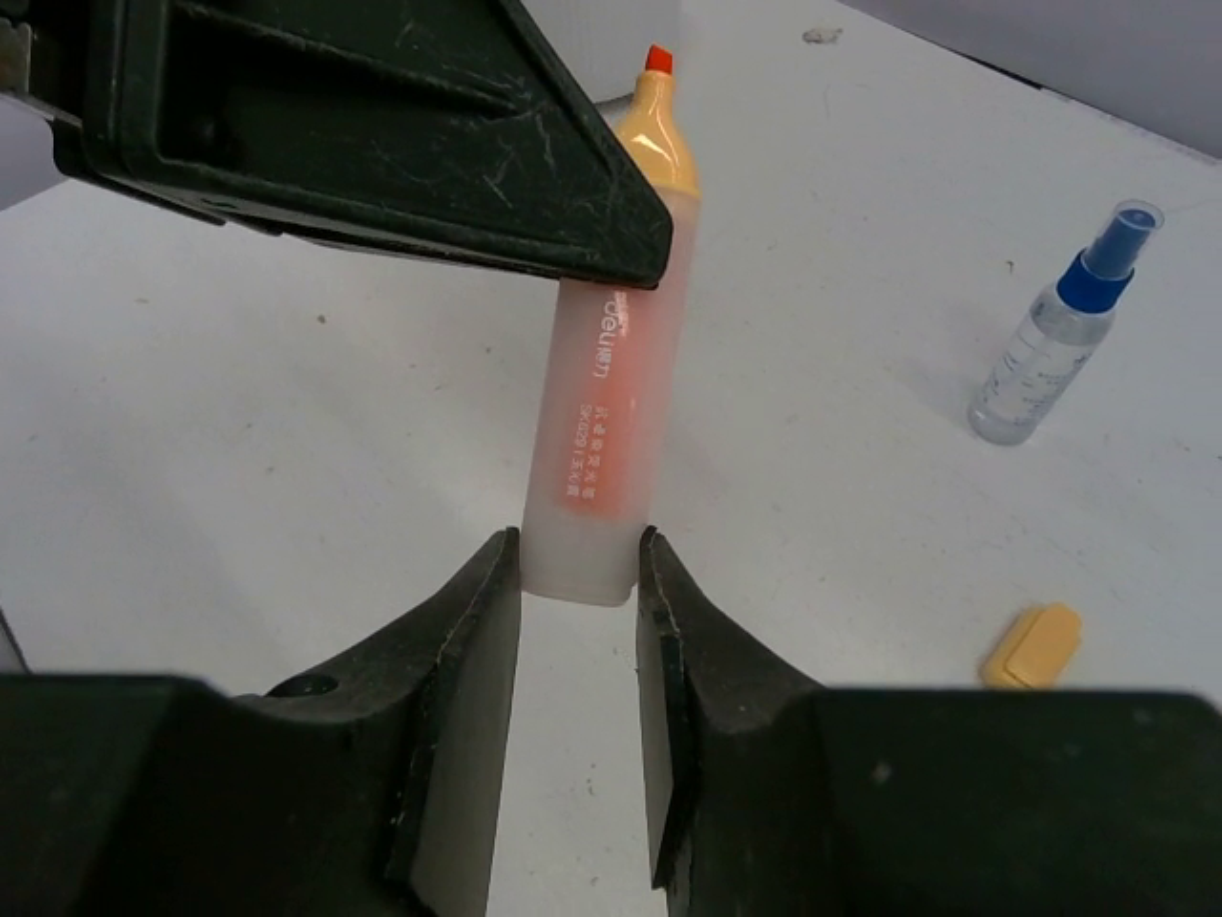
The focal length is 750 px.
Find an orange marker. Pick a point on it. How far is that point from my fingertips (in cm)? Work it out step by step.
Where the fingertips would meet: pixel (579, 553), depth ≈ 14.9 cm
Orange marker: pixel (600, 434), depth ≈ 13.4 cm
Ahead = object depth - fingertip depth = 13.4 - 14.9 = -1.5 cm
Right of the fingertips ≈ 0.4 cm
Down from the fingertips ≈ -2.3 cm
Distance = √(ahead² + right² + down²) = √((-1.5)² + 0.4² + (-2.3)²) = 2.8 cm
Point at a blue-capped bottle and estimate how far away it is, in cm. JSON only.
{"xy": [1072, 316], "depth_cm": 30.4}
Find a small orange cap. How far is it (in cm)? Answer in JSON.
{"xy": [659, 58], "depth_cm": 13.5}
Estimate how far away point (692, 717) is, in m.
0.07
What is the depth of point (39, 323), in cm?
45.0
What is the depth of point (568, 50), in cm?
48.4
